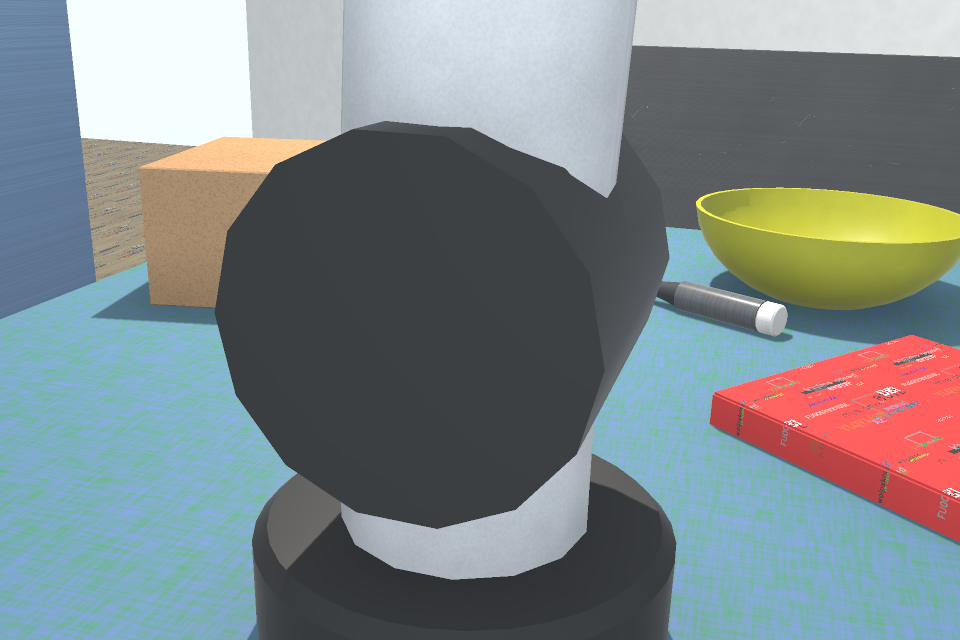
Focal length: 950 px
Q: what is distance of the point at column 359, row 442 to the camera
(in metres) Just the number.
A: 0.21
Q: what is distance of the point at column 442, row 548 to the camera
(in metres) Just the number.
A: 0.23
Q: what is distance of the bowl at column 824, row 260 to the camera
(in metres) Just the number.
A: 0.52
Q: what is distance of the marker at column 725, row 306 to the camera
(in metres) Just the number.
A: 0.52
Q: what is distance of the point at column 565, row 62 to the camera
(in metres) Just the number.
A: 0.20
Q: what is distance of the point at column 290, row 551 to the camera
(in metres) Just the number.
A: 0.24
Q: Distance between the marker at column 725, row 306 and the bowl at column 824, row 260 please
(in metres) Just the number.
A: 0.06
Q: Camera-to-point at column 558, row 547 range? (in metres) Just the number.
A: 0.24
